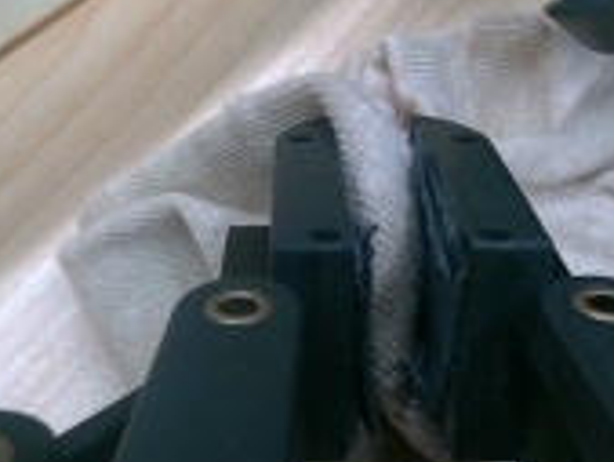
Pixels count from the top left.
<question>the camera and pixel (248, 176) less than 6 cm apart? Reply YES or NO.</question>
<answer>NO</answer>
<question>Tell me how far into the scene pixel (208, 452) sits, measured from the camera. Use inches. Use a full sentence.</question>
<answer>The camera is separated from pixel (208, 452) by 2.2 in.</answer>
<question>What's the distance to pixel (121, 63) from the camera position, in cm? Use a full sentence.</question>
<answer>The camera sees pixel (121, 63) at a depth of 17.3 cm.</answer>
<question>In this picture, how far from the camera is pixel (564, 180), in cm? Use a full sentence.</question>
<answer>The distance from the camera to pixel (564, 180) is 13.8 cm.</answer>
